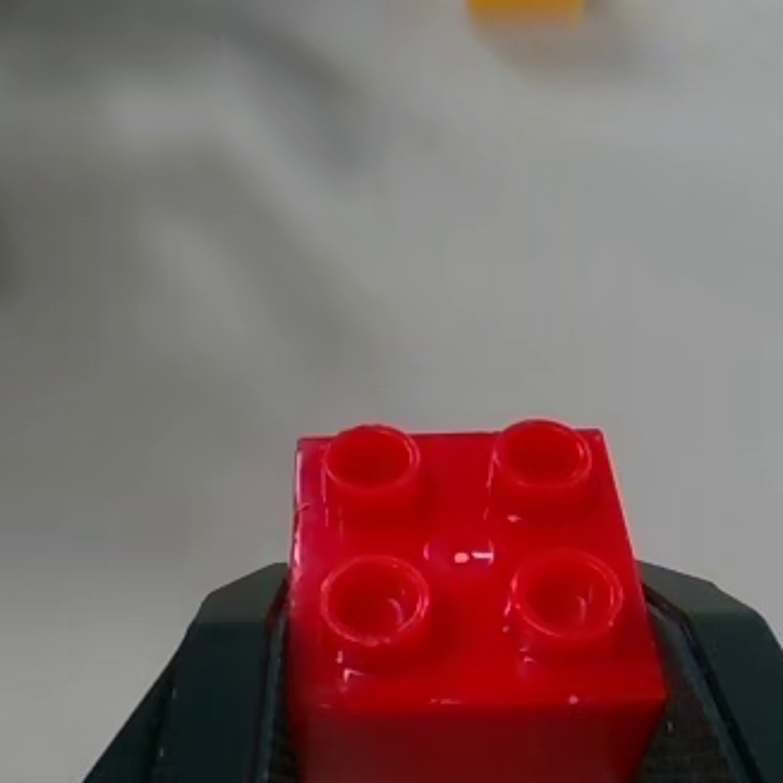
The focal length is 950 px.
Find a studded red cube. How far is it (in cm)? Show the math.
Pixel: (472, 650)
Edge pixels: (288, 652), (651, 641)
Span in pixels = √((651 − 288)² + (652 − 641)²) = 363 px
Physical span ≈ 3.0 cm
Distance = focal length × physical span / span in pixels = 950 × 3.0 / 363 = 7.9 cm
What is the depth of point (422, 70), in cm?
22.5
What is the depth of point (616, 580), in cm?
7.7
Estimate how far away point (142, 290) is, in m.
0.18
